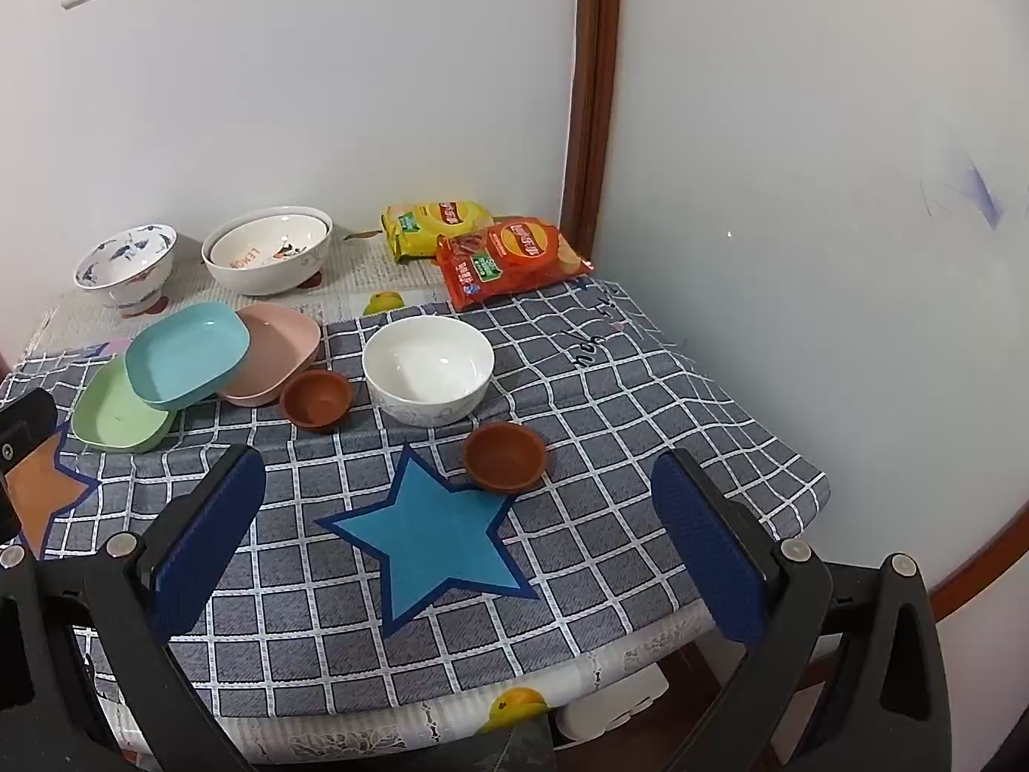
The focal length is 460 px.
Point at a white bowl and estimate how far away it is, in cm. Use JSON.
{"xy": [427, 368], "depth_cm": 45.8}
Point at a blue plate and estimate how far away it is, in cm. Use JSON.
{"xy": [181, 357], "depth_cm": 43.5}
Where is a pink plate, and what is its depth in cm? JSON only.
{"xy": [284, 337], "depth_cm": 50.9}
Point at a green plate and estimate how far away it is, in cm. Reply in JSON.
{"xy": [111, 417], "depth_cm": 39.6}
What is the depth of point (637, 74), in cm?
59.8
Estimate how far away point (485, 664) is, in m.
0.245
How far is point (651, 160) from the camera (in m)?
0.626
